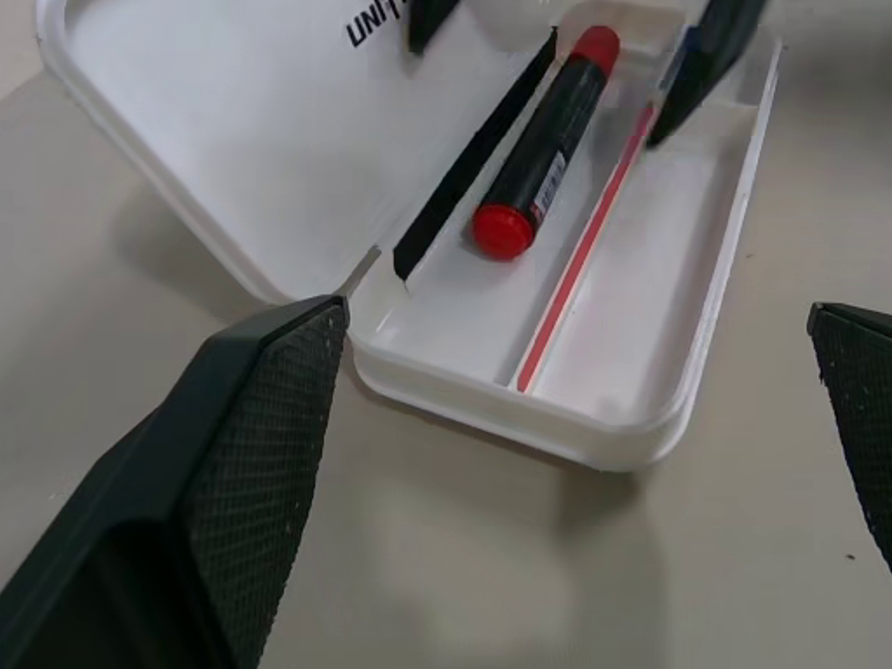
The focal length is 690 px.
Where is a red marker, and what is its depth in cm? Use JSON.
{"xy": [513, 209], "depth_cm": 20.3}
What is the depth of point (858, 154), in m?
0.231
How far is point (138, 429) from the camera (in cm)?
6.6
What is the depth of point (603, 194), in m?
0.225
